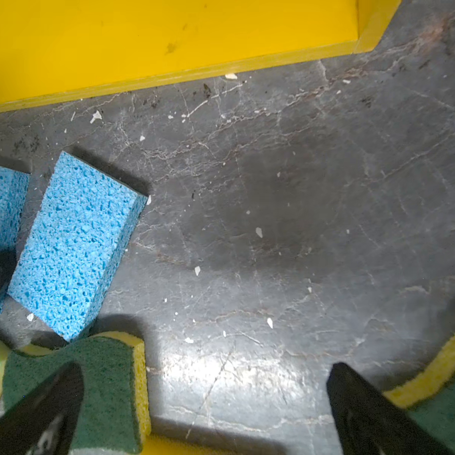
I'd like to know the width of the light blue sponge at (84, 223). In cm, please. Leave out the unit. 7.8
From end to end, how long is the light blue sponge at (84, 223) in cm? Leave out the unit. 11.9
